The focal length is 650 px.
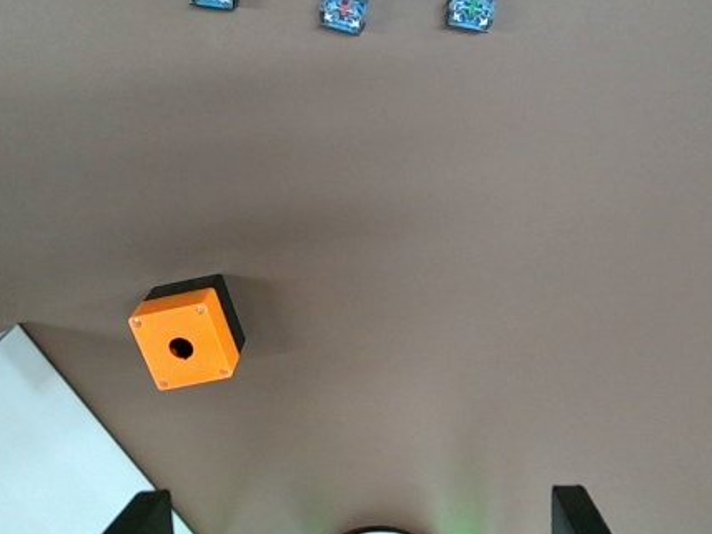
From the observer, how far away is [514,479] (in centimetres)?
70.6

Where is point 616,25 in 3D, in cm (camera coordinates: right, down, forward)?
(21.3, -19.8, 50.9)

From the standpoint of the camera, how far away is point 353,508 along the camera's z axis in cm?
73.2

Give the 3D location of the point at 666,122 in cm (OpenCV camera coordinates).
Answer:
(26.9, -12.6, 53.8)

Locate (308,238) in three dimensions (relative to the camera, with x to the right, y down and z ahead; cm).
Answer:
(-4.3, -2.6, 60.2)

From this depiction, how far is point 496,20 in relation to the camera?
513 mm

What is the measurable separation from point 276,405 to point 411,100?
34.1cm

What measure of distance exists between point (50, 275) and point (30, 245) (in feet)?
0.108

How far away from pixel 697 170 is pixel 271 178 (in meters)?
0.381

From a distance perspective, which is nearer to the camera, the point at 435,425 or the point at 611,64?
the point at 611,64

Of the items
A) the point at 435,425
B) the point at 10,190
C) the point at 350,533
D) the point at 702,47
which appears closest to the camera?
the point at 702,47

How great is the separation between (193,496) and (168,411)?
4.62 inches

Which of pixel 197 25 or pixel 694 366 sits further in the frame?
pixel 694 366

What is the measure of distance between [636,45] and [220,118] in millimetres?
355

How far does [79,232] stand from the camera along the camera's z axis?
611 millimetres

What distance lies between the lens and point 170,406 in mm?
687

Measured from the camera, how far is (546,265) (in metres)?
0.599

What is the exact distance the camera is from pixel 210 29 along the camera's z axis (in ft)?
1.744

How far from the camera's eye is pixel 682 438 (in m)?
0.671

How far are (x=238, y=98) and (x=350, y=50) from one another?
4.06 inches

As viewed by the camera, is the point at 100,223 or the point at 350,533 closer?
the point at 100,223

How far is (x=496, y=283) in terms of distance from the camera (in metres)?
0.610

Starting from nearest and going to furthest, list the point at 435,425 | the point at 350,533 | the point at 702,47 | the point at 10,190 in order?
1. the point at 702,47
2. the point at 10,190
3. the point at 435,425
4. the point at 350,533
